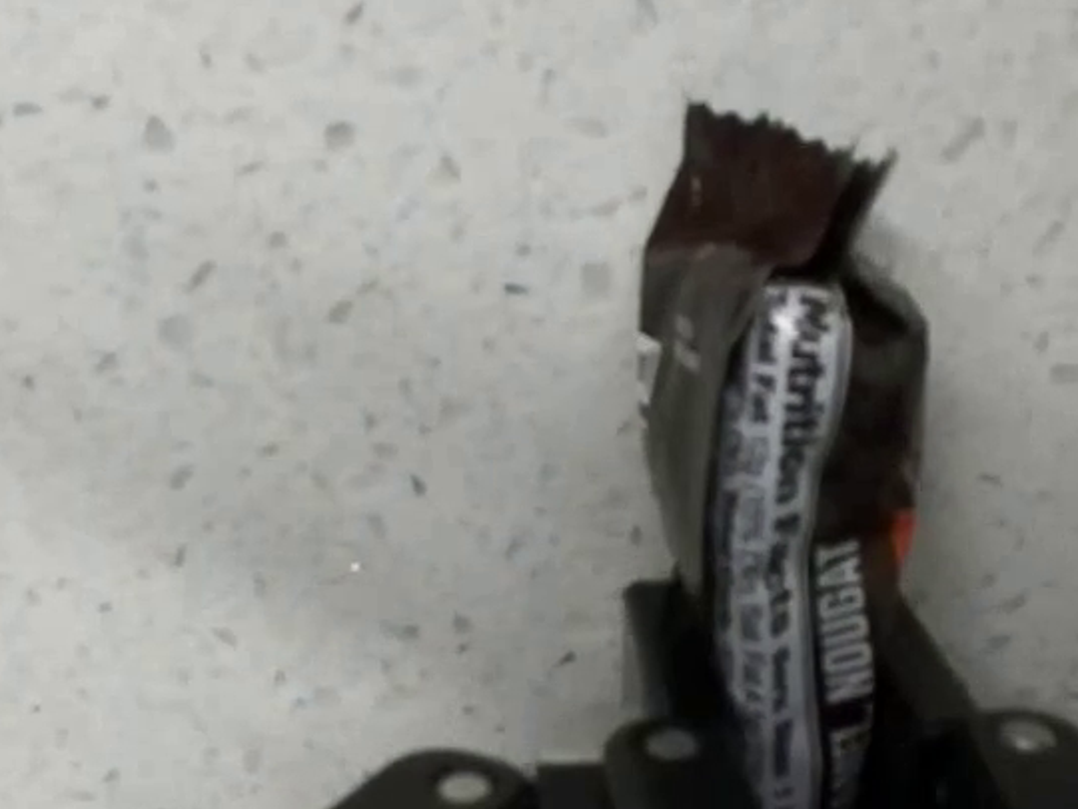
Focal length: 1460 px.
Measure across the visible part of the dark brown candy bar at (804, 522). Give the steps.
Physical size: about 2.4 cm
Edges: (663, 512), (910, 531)
Size in the image = sqrt((910 - 663)^2 + (531 - 512)^2) = 248 px
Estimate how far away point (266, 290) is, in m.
0.16
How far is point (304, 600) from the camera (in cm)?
17.9
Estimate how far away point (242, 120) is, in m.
0.15
